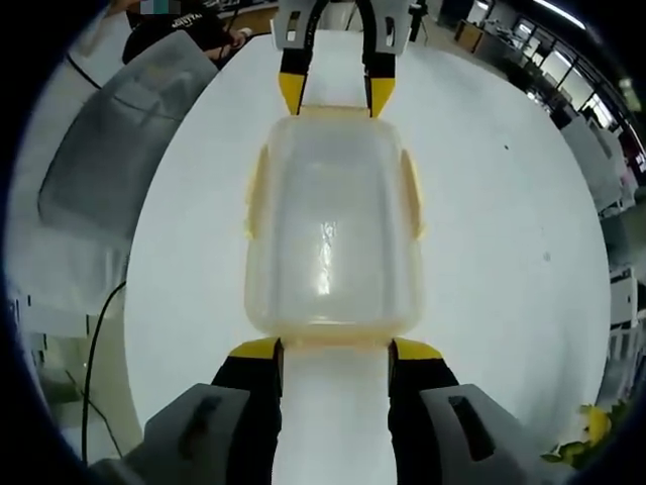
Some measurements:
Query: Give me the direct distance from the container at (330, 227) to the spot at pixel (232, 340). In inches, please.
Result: 5.5
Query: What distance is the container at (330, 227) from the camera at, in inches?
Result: 7.4
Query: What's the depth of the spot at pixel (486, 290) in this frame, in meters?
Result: 0.191
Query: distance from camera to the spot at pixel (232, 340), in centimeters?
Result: 17.0
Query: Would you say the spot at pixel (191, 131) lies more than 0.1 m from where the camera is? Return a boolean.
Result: true
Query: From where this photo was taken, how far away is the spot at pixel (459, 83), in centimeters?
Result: 33.2
